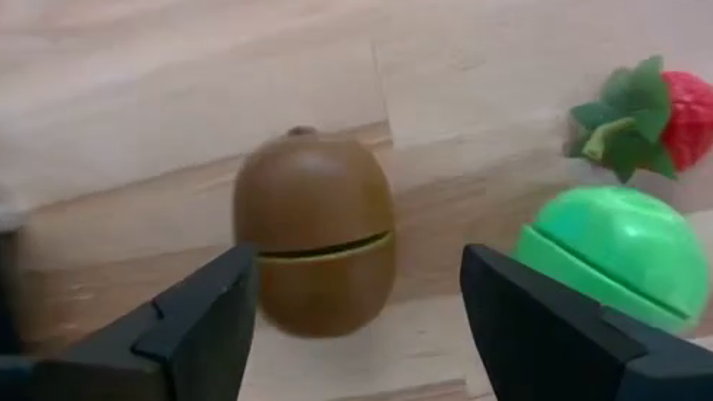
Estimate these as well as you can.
What's the range from the camera to the kiwi at x=315, y=231, in inches? No need to be exact.
=> 5
Which is nearer to us in this shot, point x=220, y=330 or the green fruit at x=614, y=253?
=> point x=220, y=330
The kiwi at x=315, y=231 from the green fruit at x=614, y=253, distance, in inches? No need to be exact.
=> 3
Are the camera and point x=390, y=173 separated by more than 3 inches? Answer yes or no.
=> Yes
Say the depth of point x=307, y=102. (in inches) No need to be exact.
=> 7
Range to point x=122, y=201, in inches? No need to be exact.
=> 8
If I'm looking through this camera, how far away is point x=476, y=196, in inches? No need to be exact.
=> 7
Depth reading at point x=229, y=134, in inches? No need to be exact.
=> 8
